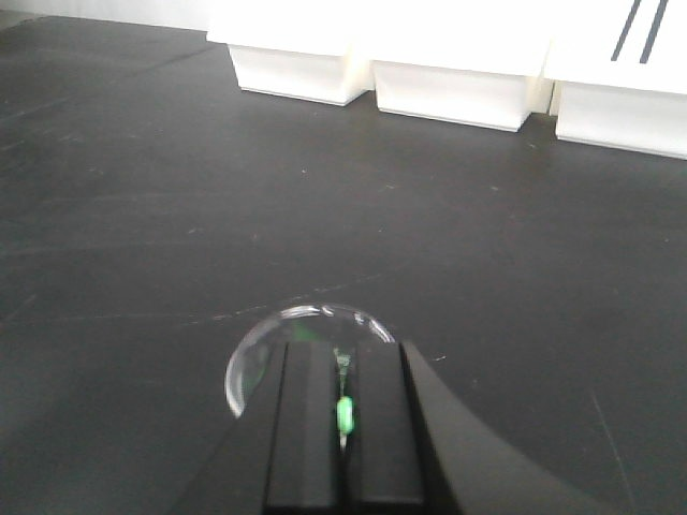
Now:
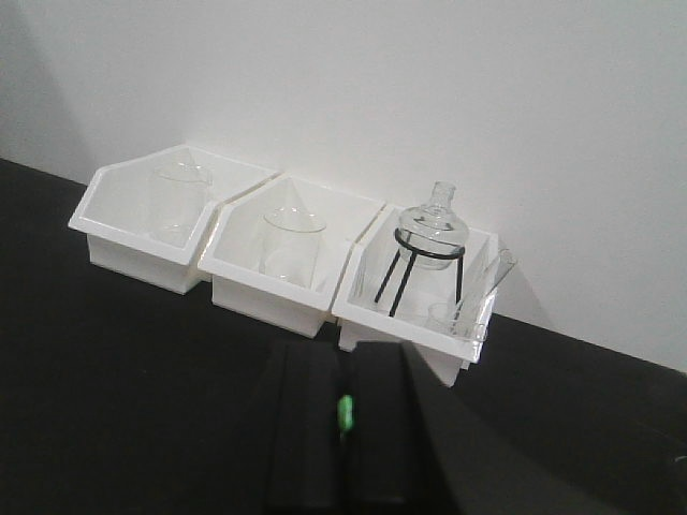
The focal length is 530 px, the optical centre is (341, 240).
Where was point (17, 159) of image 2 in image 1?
[170, 20]
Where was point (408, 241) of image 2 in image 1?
out of view
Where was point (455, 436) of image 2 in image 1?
on the gripper
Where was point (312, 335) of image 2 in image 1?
[516, 126]
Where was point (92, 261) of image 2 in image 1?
[241, 85]
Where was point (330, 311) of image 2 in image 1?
[542, 75]
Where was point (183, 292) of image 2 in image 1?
[342, 102]
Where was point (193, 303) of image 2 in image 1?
[356, 113]
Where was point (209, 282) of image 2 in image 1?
[373, 88]
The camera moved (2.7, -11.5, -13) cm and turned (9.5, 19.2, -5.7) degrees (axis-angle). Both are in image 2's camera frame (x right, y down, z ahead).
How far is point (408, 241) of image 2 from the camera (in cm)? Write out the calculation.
Match in image 1: out of view, so can't triangulate
Depth by eye ≈ 56.2 cm
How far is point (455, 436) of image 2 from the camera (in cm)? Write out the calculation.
Match in image 1: it moves with the camera, so can't triangulate
Depth by eye ≈ 8.3 cm
